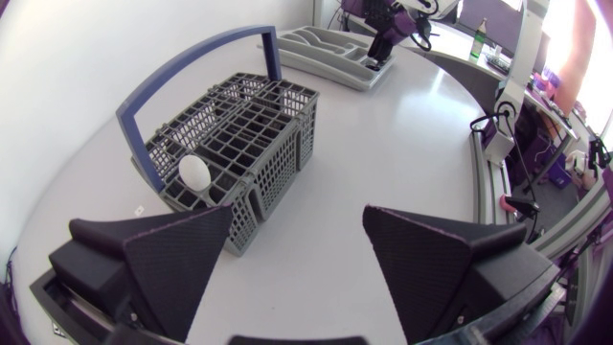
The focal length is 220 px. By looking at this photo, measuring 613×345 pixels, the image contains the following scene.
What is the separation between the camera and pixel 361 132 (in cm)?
40.5

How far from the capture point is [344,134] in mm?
400

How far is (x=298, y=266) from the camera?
0.801 feet

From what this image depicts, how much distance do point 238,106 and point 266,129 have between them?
0.055 meters

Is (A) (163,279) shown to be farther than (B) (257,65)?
No

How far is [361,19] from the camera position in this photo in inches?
43.31

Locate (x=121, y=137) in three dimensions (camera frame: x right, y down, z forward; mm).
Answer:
(-433, -46, 403)

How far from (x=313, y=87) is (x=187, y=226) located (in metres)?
0.494

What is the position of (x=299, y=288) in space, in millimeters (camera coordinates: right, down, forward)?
(2, 158, 225)

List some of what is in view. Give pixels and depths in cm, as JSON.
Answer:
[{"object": "white spoon", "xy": [194, 172], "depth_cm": 16.6}]

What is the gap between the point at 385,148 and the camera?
1.241 feet

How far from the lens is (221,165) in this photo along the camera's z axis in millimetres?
210

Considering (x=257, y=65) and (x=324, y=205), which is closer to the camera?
(x=324, y=205)

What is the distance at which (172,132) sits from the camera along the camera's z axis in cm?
23.5

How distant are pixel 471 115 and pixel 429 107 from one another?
6.41 inches

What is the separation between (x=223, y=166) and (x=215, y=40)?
125 millimetres

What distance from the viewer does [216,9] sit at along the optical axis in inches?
25.23

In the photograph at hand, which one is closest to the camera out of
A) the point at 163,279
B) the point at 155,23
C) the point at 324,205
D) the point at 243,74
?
the point at 163,279
